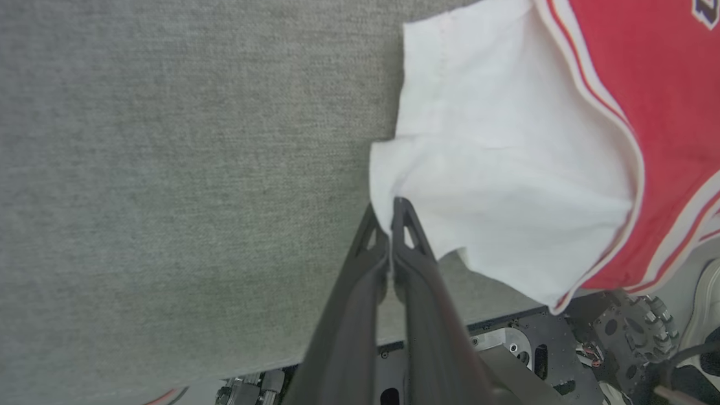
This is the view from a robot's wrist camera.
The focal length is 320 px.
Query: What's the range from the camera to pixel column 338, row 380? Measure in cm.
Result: Looks like 5.7cm.
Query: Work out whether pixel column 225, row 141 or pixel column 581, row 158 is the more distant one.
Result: Pixel column 581, row 158 is further away.
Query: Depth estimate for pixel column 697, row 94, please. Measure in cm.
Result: I'd say 14.1cm.
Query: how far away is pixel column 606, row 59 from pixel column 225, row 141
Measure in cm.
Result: Looks like 15.7cm.
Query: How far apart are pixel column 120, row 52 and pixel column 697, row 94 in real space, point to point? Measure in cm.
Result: 24.6cm
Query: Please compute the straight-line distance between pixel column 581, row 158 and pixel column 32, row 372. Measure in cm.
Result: It's about 23.4cm.
